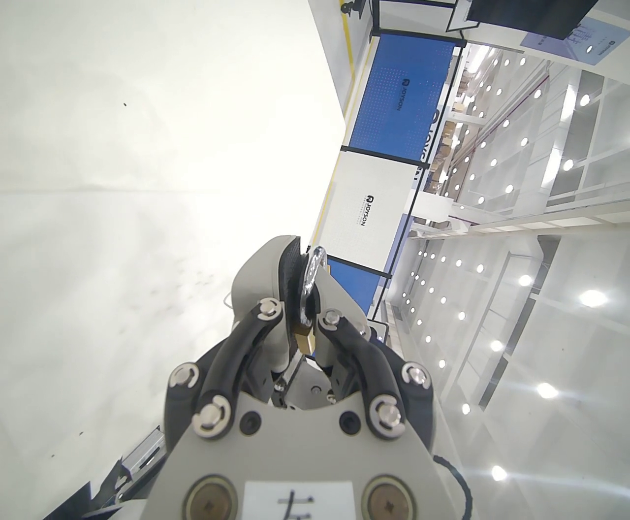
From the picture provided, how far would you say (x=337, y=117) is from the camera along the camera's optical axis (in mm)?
561

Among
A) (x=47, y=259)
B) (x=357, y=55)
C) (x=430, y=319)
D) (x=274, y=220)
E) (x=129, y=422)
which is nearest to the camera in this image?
(x=47, y=259)

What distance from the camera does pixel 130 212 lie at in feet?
0.582

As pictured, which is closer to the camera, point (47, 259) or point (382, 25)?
point (47, 259)

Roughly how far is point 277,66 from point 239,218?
19.1 centimetres

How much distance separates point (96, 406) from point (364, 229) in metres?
3.083

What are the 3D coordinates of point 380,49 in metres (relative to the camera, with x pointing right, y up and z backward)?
(0.906, 2.553, -2.713)

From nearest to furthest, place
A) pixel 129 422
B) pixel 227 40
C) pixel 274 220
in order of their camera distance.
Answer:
pixel 227 40 < pixel 129 422 < pixel 274 220

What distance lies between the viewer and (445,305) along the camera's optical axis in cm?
651.8

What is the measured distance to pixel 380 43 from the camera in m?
2.703

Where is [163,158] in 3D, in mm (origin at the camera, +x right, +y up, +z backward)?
(-116, 82, -187)

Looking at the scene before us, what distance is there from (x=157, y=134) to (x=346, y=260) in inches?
123.01

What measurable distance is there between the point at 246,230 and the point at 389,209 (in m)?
2.892

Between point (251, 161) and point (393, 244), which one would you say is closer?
point (251, 161)

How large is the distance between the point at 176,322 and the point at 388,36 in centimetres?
382.5

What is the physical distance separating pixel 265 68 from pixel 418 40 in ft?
11.705

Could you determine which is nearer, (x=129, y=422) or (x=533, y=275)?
(x=129, y=422)

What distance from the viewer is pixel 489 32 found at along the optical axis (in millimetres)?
2235

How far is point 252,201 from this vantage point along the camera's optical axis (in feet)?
1.094

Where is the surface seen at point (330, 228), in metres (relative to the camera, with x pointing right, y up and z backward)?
(0.345, 0.438, -3.243)

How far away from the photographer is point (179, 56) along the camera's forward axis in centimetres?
16.6

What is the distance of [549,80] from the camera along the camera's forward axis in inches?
181.70

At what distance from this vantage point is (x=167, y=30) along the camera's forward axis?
0.491 feet
